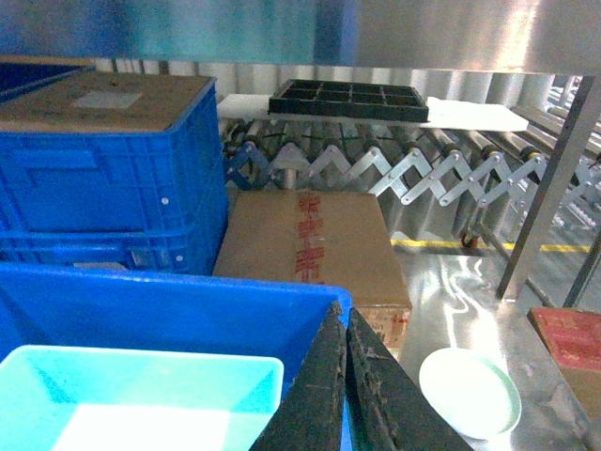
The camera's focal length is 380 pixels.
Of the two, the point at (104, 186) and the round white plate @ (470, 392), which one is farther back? round white plate @ (470, 392)
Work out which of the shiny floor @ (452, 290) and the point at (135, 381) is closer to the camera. point at (135, 381)
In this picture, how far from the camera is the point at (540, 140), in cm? 115.6
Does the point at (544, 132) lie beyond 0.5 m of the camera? Yes
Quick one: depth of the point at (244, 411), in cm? 49.5
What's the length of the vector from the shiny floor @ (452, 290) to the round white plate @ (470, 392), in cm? 31.2
